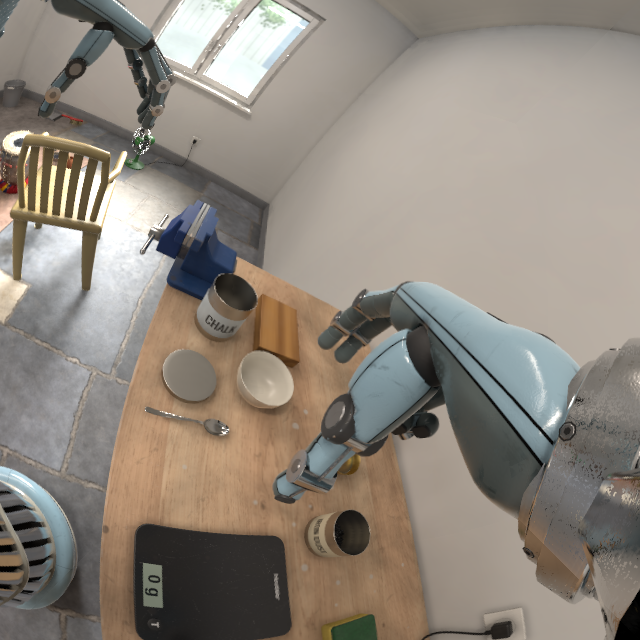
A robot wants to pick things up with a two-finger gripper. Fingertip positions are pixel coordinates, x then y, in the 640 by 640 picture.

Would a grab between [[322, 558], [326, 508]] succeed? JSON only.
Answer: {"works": true}

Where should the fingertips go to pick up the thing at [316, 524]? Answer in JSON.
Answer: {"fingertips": [[323, 510], [330, 561]]}

